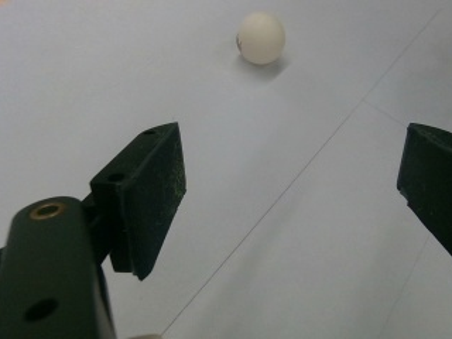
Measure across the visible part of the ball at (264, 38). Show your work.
True span ≈ 3.8 cm
Opposite edges: (236, 38), (284, 38)
Span in the image = 284 − 236 = 48 px
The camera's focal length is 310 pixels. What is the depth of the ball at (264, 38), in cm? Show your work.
Depth = focal length × true span / span in the image = 310 × 3.8 / 48 = 24.5 cm
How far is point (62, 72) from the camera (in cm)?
23.7
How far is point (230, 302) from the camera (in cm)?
16.6
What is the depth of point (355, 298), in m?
0.175
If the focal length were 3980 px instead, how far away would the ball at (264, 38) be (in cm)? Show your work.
Depth = focal length × true span / span in the image = 3980 × 3.8 / 48 = 315.1 cm
